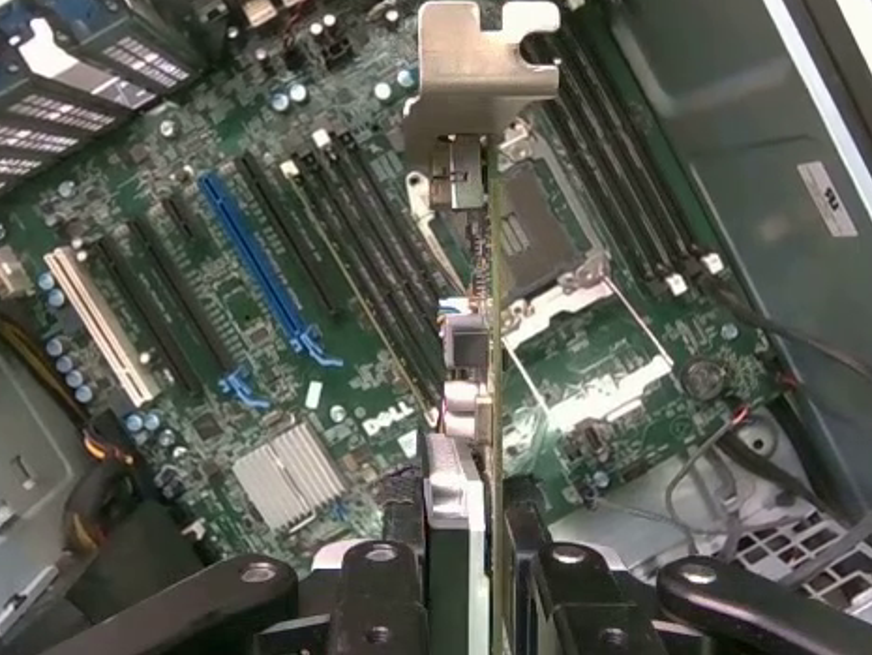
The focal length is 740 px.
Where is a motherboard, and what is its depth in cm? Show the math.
Pixel: (240, 259)
Edges: (126, 429), (648, 109)
Size in pixels = √((648 - 126)² + (429 - 109)²) = 612 px
True size ≈ 30.5 cm
Depth = focal length · true size / size in pixels = 740 · 30.5 / 612 = 36.9 cm
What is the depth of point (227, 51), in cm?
35.5
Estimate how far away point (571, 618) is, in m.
0.091
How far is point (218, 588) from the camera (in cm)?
9.8
